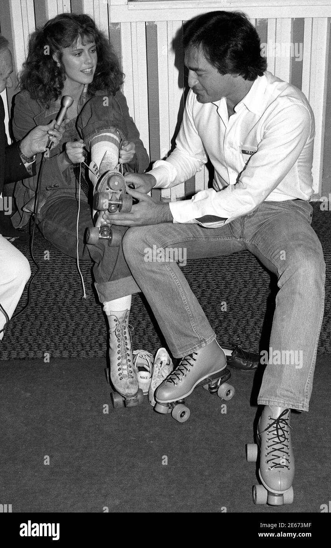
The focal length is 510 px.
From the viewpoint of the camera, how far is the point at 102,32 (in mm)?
1971

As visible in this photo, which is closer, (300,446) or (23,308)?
(300,446)

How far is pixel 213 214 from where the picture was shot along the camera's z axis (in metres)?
1.50

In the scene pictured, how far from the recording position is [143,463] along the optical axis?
4.69ft

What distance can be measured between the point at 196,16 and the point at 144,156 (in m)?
0.81

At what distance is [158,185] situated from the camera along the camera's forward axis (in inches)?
69.1

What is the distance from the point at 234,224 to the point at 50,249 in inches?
27.3

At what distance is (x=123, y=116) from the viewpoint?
197 cm

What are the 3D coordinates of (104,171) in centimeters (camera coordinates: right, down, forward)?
(-18, -31, 152)

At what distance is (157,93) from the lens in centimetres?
238

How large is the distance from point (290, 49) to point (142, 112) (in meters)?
0.73

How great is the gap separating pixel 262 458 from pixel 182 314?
0.46 metres

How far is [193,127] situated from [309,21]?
3.00 feet

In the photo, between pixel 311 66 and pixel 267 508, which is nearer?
pixel 267 508

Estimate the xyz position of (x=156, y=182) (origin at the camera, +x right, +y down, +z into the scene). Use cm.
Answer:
(-3, -31, 172)

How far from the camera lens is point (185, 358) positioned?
154 cm

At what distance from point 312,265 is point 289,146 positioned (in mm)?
374

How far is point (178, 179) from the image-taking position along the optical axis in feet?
6.01

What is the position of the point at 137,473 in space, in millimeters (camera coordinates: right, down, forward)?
(-76, 547, 1391)

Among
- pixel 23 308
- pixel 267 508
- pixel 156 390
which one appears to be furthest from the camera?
pixel 23 308

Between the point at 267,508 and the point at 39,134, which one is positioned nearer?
the point at 267,508

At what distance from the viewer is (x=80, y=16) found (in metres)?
1.91

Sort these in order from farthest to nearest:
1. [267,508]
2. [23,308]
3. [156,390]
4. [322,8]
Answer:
[322,8] → [23,308] → [156,390] → [267,508]
